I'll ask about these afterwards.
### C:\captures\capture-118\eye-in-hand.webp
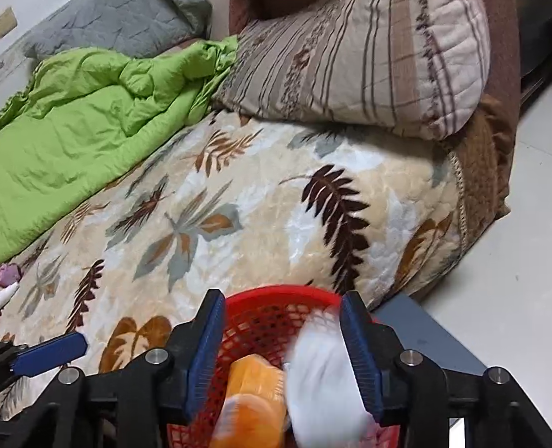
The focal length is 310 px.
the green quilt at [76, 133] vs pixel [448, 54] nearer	pixel [448, 54]
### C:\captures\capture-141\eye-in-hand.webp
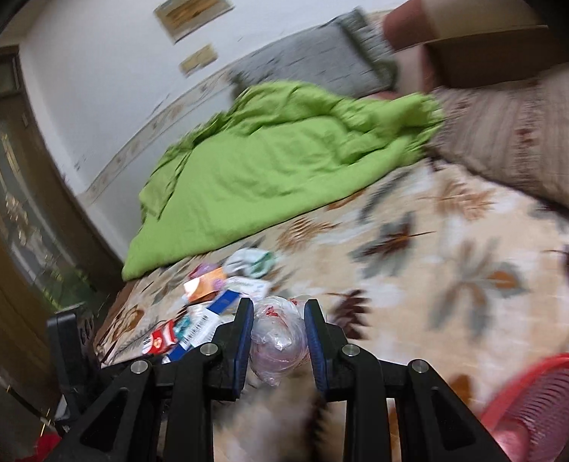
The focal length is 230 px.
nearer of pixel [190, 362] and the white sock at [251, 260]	pixel [190, 362]
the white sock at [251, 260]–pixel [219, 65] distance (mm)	900
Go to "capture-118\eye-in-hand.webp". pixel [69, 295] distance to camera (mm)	384
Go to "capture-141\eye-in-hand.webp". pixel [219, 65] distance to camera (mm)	812
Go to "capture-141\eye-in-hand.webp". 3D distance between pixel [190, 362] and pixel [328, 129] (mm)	728
